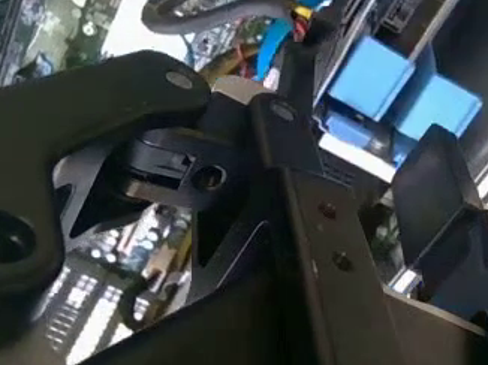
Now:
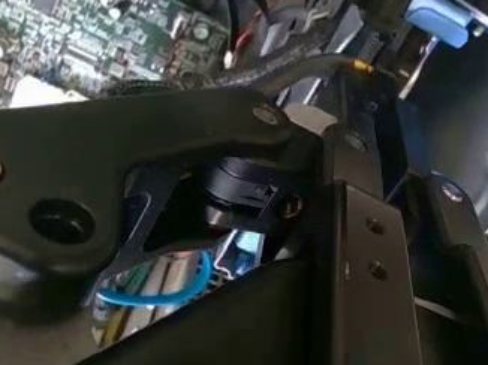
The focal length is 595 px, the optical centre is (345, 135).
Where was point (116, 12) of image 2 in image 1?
out of view
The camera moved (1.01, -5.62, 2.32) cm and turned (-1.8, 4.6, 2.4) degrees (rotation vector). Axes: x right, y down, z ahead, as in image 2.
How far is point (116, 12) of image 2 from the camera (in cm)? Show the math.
In image 1: out of view, so can't triangulate
Depth ≈ 28.7 cm
